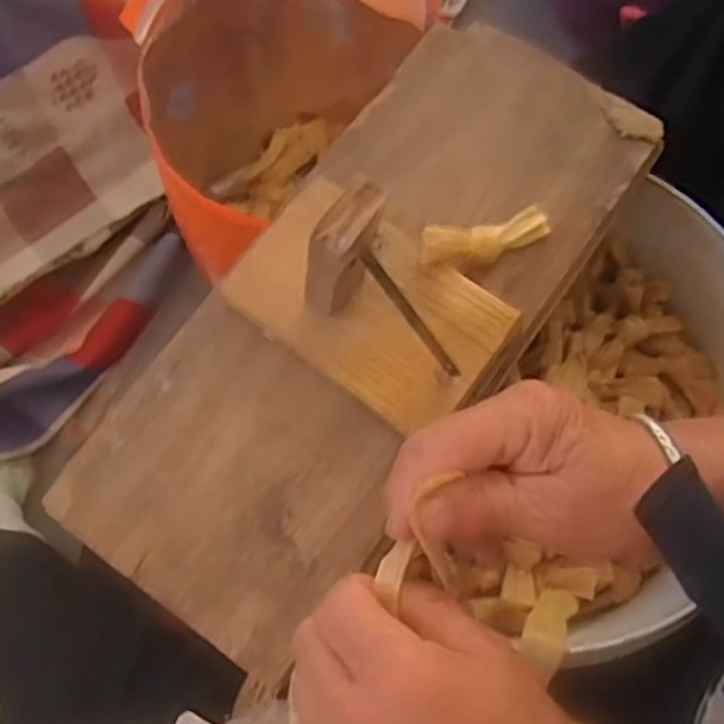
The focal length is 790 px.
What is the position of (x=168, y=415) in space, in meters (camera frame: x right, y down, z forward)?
(-0.105, 0.029, 0.427)

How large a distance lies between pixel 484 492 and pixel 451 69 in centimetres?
29.2

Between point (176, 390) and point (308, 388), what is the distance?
0.07 metres

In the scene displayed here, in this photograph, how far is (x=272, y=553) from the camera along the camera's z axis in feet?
1.33

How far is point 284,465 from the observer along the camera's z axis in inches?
16.55

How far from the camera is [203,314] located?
0.44 m

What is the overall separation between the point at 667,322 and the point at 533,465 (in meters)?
0.28

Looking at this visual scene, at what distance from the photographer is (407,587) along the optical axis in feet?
1.00

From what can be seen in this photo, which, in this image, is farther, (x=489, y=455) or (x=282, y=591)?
(x=282, y=591)

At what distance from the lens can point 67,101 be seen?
0.71m

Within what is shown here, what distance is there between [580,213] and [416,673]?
0.29 m

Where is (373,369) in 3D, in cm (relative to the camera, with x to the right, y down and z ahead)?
(0.6, 0.4, 41.5)

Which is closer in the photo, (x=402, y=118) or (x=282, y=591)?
(x=282, y=591)

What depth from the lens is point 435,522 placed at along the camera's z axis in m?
0.30

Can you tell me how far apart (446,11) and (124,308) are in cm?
48.8

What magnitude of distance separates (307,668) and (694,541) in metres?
0.15

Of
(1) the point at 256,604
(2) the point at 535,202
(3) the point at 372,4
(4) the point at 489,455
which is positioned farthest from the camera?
(3) the point at 372,4

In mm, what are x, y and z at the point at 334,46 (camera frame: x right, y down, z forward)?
(-23, -264, 660)

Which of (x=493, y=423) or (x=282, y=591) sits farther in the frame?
(x=282, y=591)

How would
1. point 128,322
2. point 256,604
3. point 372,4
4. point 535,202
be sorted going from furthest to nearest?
point 128,322
point 372,4
point 535,202
point 256,604

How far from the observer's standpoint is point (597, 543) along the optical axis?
301 mm

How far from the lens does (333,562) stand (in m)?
0.40

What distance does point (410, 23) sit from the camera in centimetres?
62.1
